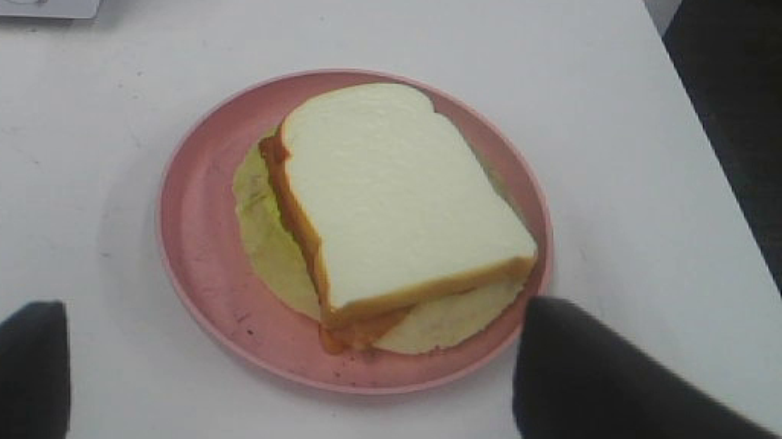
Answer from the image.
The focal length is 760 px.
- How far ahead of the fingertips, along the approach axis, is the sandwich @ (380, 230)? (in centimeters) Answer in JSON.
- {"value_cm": 23}
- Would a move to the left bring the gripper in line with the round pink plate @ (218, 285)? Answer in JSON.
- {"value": true}
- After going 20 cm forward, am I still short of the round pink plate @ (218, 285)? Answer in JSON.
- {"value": true}
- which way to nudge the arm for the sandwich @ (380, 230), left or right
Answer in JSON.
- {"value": "right"}
